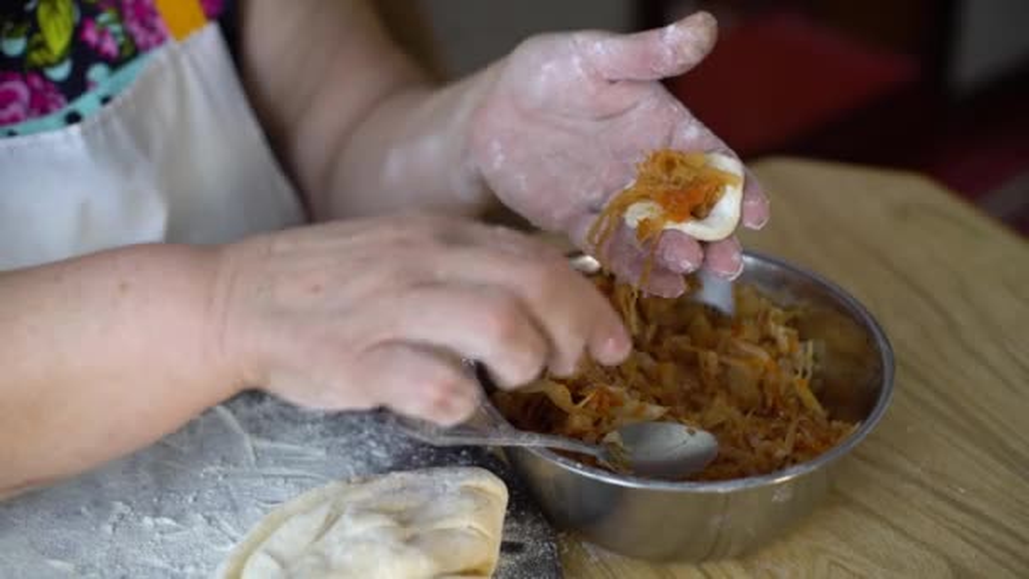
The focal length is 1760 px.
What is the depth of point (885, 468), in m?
0.839
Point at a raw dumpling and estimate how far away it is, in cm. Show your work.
Pixel: (713, 219)
Edges: (632, 227), (742, 192)
Size in the image = √((742 - 632)² + (227 - 192)²) = 115 px
True size ≈ 5.3 cm
Distance from the camera = focal length · true size / size in the image = 1760 · 5.3 / 115 = 81.1 cm
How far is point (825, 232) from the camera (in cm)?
102.2
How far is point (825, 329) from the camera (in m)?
0.858
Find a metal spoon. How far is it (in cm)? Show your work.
Pixel: (615, 449)
Edges: (395, 419), (716, 452)
Size in the image = √((716 - 395)² + (452 - 419)²) = 323 px
True size ≈ 14.5 cm
Distance from the camera = focal length · true size / size in the image = 1760 · 14.5 / 323 = 79.0 cm
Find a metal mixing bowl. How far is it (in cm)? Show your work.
Pixel: (728, 500)
Edges: (593, 540), (884, 337)
Size in the image = √((884 - 593)² + (540 - 337)²) = 355 px
True size ≈ 15.5 cm
Distance from the camera = focal length · true size / size in the image = 1760 · 15.5 / 355 = 76.8 cm
